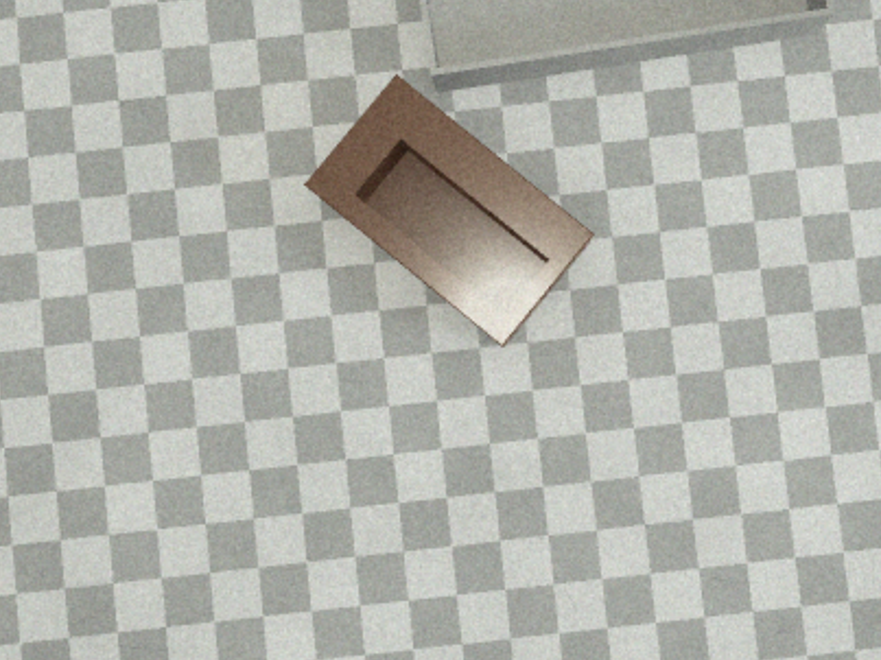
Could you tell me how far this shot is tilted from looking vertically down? around 5°
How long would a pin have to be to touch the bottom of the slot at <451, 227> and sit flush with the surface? around 18 millimeters
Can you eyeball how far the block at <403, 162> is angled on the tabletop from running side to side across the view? around 39°
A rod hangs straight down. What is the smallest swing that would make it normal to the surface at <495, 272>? around 0°
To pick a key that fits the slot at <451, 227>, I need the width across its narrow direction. around 22 millimeters
